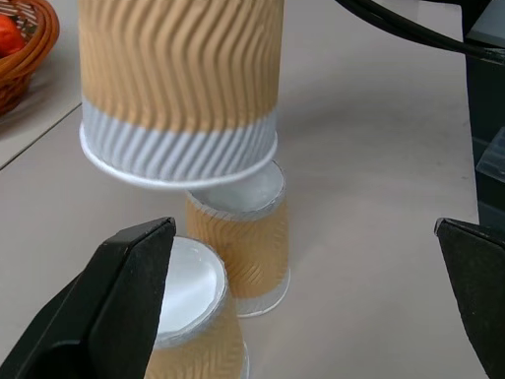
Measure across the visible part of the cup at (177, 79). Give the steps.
Physical span ≈ 6.7 cm
Endpoints: (82, 79), (278, 79)
Apparent span = 278 - 82 = 196 px
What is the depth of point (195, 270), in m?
0.176
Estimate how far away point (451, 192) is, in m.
0.333
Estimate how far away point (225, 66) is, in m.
0.121
